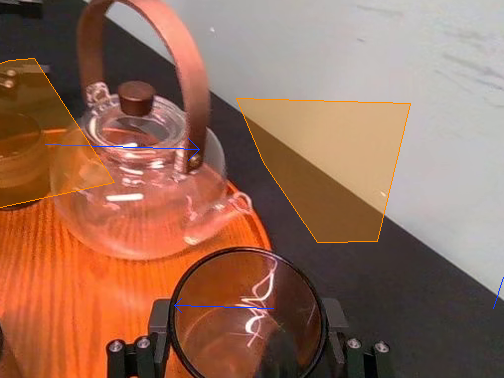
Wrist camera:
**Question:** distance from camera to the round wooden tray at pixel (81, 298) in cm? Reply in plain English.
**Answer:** Seen from the camera, the round wooden tray at pixel (81, 298) lies at a depth of 28.0 centimetres.

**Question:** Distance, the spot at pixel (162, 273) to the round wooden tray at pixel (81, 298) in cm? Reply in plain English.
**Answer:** The direct distance between the spot at pixel (162, 273) and the round wooden tray at pixel (81, 298) works out to 6.2 centimetres.

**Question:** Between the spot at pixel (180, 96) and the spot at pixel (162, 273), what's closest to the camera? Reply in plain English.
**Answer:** In this photo, of the spot at pixel (180, 96) and the spot at pixel (162, 273), the one closer to the camera is the spot at pixel (162, 273).

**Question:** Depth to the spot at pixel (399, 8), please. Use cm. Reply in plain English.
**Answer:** From the lens, the spot at pixel (399, 8) is about 33.2 centimetres away.

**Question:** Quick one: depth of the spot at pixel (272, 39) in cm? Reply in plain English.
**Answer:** The spot at pixel (272, 39) is at a depth of 44.5 centimetres.

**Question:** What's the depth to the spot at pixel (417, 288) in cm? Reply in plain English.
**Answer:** Looking through the camera, the spot at pixel (417, 288) is about 34.3 centimetres away.

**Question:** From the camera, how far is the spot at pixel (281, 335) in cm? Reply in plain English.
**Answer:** Along the camera's viewing axis, the spot at pixel (281, 335) is 19.3 centimetres out.

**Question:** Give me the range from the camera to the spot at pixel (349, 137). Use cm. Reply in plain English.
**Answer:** The camera sees the spot at pixel (349, 137) at a depth of 41.6 centimetres.

